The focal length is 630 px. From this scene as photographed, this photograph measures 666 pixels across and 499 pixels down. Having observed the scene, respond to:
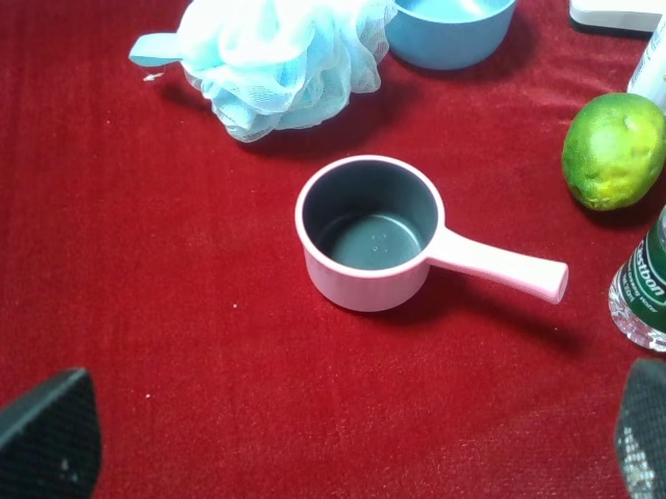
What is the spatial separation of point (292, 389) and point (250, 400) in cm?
2.5

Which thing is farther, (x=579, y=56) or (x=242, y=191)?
(x=579, y=56)

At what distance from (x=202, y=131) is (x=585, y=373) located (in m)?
0.313

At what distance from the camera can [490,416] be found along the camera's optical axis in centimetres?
36.1

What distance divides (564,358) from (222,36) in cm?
29.1

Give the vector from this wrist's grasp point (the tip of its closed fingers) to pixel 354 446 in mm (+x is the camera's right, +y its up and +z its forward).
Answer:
(5, -77, 229)

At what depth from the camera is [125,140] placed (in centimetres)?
47.1

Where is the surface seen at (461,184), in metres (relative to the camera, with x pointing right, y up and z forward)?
(0.087, 0.049, 0.448)

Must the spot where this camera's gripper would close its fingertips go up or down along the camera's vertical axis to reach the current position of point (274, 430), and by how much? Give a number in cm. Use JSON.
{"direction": "down", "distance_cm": 7.0}

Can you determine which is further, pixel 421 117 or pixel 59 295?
pixel 421 117

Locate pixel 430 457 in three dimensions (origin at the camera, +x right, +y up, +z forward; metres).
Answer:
(0.050, -0.113, 0.349)

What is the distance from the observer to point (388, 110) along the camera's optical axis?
0.485 metres

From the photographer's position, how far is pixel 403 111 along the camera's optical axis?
48.5 centimetres

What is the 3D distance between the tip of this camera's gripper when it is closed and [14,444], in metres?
0.059

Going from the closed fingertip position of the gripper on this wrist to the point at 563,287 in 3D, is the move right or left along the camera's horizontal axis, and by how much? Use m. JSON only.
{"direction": "right", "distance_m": 0.116}

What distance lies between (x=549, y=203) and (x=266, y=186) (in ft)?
0.649

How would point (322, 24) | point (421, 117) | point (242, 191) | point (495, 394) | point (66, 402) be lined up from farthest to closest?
point (421, 117), point (242, 191), point (322, 24), point (495, 394), point (66, 402)

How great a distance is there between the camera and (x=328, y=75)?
424 mm

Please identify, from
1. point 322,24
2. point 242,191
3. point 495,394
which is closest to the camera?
point 495,394

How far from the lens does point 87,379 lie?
118 millimetres

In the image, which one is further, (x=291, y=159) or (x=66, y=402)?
(x=291, y=159)

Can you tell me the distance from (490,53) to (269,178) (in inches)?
7.99

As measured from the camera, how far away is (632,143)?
15.50 inches

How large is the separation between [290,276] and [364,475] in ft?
0.435

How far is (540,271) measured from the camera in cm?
33.4

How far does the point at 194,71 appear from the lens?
437 millimetres

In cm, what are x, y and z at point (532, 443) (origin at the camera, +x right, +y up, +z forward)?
(10.7, -10.5, 35.3)
